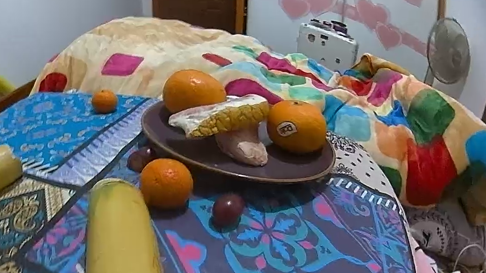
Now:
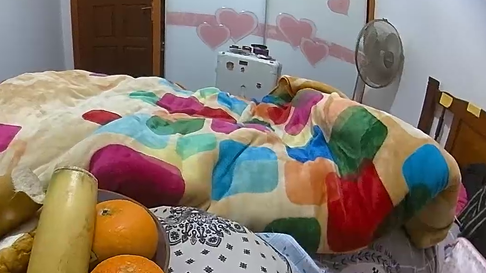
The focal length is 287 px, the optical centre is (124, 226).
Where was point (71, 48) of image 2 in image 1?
[150, 4]
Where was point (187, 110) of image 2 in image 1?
[282, 69]
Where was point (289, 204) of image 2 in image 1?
[379, 154]
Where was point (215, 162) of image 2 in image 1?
[322, 110]
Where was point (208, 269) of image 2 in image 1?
[353, 164]
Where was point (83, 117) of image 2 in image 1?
[203, 57]
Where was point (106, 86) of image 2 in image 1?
[208, 37]
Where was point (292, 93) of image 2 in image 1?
[373, 70]
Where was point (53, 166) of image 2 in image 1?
hidden
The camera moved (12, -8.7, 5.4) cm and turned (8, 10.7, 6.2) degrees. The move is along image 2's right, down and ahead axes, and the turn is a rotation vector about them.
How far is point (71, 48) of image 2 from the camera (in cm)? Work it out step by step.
Same point in image 1: (150, 4)
Lens distortion: too large to triangulate
Estimated depth: about 235.9 cm
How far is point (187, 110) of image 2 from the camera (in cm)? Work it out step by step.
Same point in image 1: (282, 69)
Lens distortion: too large to triangulate
Estimated depth: about 80.5 cm
